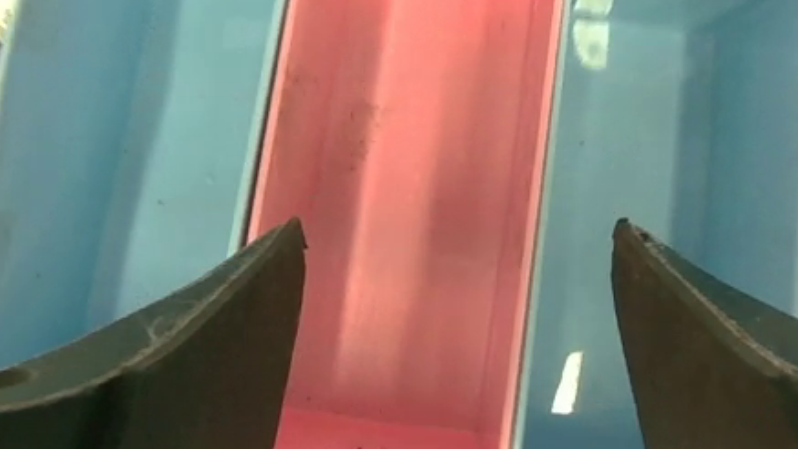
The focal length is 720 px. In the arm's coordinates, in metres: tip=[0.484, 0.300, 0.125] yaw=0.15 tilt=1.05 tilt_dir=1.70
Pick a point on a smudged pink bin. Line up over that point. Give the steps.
Smudged pink bin: at (413, 90)
Spot straight below the gripper: (448, 257)
Error right in the image ≈ -0.013 m
Error up in the image ≈ 0.060 m
Image right, in the arm's axes = (cos(yaw), sin(yaw)) = (cos(0.15), sin(0.15)) = (0.989, 0.149)
Image up, in the arm's axes = (-sin(yaw), cos(yaw)) = (-0.149, 0.989)
Move = error right · image right + error up · image up = -0.013 · (0.989, 0.149) + 0.060 · (-0.149, 0.989) = (-0.022, 0.057) m
Goal = tip + move = (0.484, 0.300) + (-0.022, 0.057) = (0.462, 0.357) m
Distance to move = √((-0.022)² + 0.057²) = 0.061 m
Lined up to begin with (within 0.02 m)? 0.061 ≥ 0.02, so no
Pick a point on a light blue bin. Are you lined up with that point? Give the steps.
Light blue bin: at (683, 108)
Spot straight below the gripper: (448, 257)
Error right in the image ≈ 0.087 m
Error up in the image ≈ 0.054 m
Image right, in the arm's axes = (cos(yaw), sin(yaw)) = (cos(0.15), sin(0.15)) = (0.989, 0.149)
Image up, in the arm's axes = (-sin(yaw), cos(yaw)) = (-0.149, 0.989)
Move = error right · image right + error up · image up = 0.087 · (0.989, 0.149) + 0.054 · (-0.149, 0.989) = (0.078, 0.066) m
Goal = tip + move = (0.484, 0.300) + (0.078, 0.066) = (0.562, 0.366) m
Distance to move = √(0.078² + 0.066²) = 0.102 m
Lined up (within 0.02 m)? 0.102 ≥ 0.02, so no
